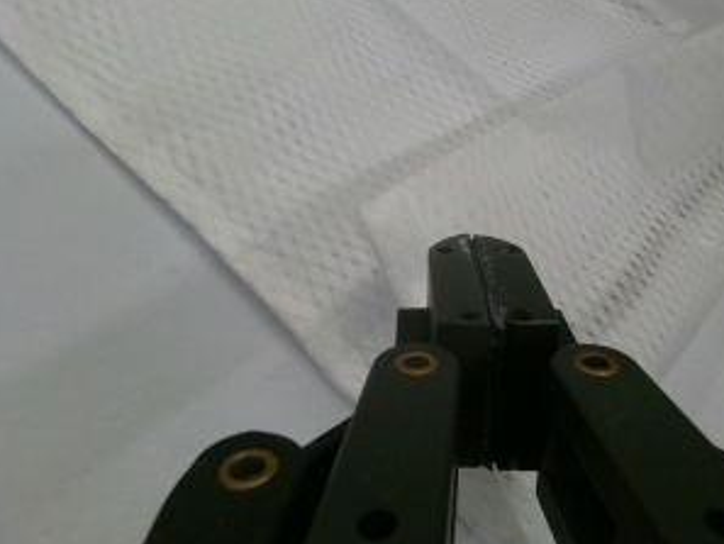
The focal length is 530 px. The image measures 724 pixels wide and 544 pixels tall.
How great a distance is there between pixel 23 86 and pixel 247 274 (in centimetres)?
10.1

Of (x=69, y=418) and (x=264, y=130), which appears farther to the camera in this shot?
(x=264, y=130)

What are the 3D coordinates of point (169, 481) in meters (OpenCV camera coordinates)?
(-0.052, 0.057, 0.149)

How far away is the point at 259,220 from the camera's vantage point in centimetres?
18.6

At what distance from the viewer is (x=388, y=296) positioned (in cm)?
18.2

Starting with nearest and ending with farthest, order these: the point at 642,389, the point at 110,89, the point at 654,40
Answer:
the point at 642,389
the point at 110,89
the point at 654,40

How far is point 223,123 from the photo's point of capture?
200mm

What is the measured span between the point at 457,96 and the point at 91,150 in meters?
0.143

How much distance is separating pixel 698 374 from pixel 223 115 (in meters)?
0.208

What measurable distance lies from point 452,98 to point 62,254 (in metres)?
0.159

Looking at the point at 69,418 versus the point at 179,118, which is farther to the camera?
the point at 179,118

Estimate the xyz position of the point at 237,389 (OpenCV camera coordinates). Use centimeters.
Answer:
(-3.6, 3.5, 16.2)

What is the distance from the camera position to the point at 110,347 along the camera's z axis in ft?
0.528

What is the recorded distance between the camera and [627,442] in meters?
0.058

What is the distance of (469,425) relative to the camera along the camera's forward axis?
87 mm

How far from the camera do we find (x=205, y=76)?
8.17 inches

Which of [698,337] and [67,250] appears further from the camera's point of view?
[698,337]

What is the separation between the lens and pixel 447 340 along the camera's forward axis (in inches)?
3.36

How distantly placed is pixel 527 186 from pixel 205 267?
0.408 feet

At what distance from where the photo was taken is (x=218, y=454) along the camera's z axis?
2.53 inches

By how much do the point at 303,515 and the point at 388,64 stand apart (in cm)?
20.5

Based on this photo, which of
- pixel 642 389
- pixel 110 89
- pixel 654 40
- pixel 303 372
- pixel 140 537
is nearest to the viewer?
pixel 642 389

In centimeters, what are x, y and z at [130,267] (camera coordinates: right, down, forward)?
(-7.1, -0.1, 17.2)
